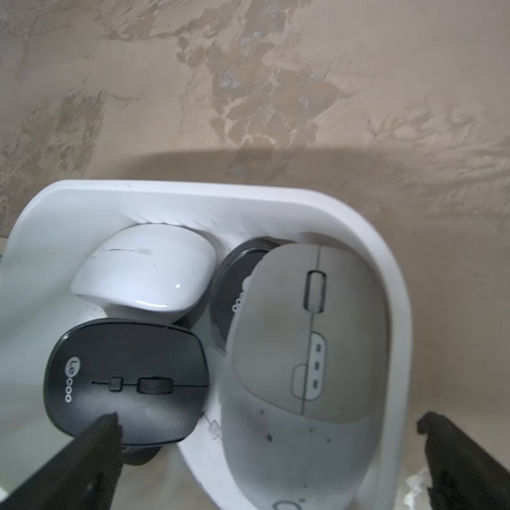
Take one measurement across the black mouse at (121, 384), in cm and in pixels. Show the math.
Physical span ≈ 8.9 cm
Endpoints: (44, 375), (207, 395)
Apparent span = √((207 − 44)² + (395 − 375)²) = 164 px
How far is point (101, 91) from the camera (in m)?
0.316
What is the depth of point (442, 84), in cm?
18.0
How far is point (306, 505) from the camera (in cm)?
11.6
